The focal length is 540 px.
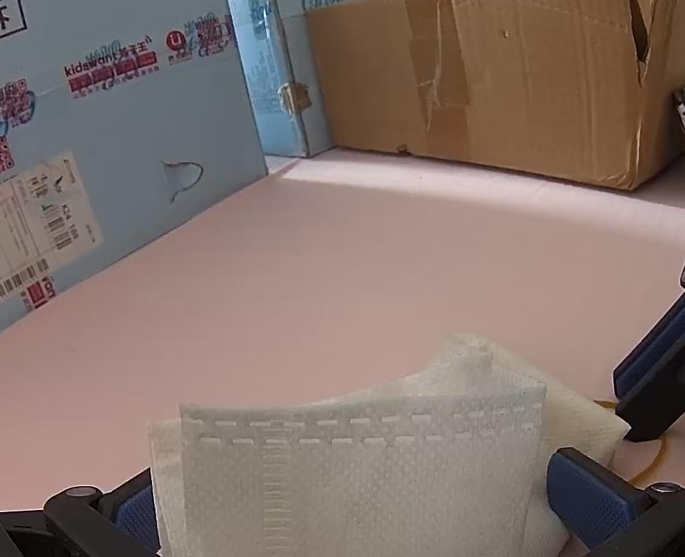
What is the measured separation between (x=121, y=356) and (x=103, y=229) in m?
0.151

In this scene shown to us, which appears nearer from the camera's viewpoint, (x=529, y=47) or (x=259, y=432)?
(x=259, y=432)

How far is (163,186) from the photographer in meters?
0.413

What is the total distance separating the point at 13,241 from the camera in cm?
32.7

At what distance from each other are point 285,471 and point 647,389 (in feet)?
0.376

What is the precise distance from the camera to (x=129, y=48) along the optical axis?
0.364m

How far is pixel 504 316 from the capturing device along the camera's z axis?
0.765ft

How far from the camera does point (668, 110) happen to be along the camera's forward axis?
0.951ft

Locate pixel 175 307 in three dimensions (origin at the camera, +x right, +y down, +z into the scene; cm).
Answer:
(-9.7, 1.5, 30.4)

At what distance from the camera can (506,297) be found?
24.7cm

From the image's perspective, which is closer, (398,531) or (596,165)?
(398,531)

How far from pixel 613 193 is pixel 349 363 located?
222mm

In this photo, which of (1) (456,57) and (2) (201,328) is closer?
(2) (201,328)

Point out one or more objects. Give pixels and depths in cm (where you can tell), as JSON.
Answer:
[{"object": "blue printed carton", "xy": [11, 132], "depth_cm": 31.2}, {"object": "band", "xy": [652, 461]}, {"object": "brown cardboard box", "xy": [518, 74], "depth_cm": 33.4}, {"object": "folded white non-woven shopping bag", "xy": [359, 479], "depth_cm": 10.4}]

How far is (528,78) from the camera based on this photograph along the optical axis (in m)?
0.330

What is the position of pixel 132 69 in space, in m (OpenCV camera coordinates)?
(-0.161, -0.162, 0.369)

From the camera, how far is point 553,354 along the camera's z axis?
20.4 centimetres

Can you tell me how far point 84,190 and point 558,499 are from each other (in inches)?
14.37
